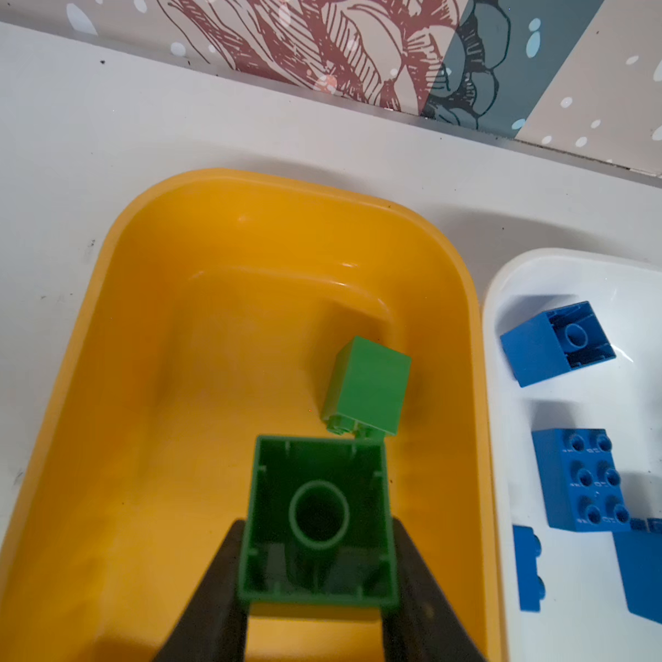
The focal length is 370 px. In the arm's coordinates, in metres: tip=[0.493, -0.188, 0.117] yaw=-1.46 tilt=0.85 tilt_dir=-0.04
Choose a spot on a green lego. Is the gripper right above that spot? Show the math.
Green lego: at (369, 378)
Spot straight below the gripper: (276, 508)
Offset right in the image ≈ 0.040 m
Offset up in the image ≈ 0.055 m
Image right, in the arm's axes = (cos(yaw), sin(yaw)) = (cos(-1.46), sin(-1.46)) = (0.111, -0.994)
Image up, in the arm's axes = (-sin(yaw), cos(yaw)) = (0.994, 0.111)
Move = offset right * image right + offset up * image up = 0.040 * (0.111, -0.994) + 0.055 * (0.994, 0.111) = (0.059, -0.034) m
New position = tip + move = (0.493, -0.188) + (0.059, -0.034) = (0.552, -0.222) m
Distance to move = sqrt(0.059^2 + (-0.034)^2) = 0.068 m
Lined up (within 0.02 m)? 0.068 >= 0.02, so no
